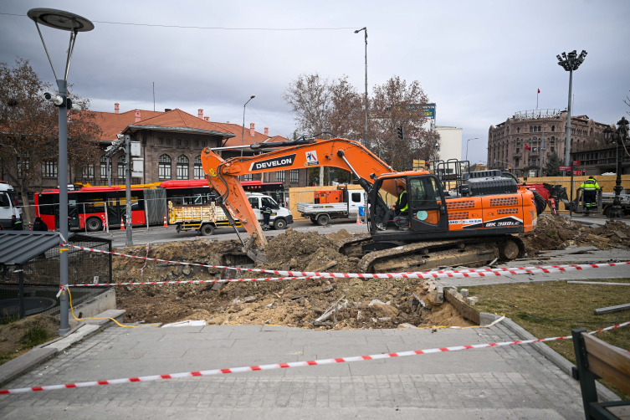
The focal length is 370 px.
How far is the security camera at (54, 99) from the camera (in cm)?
528.1
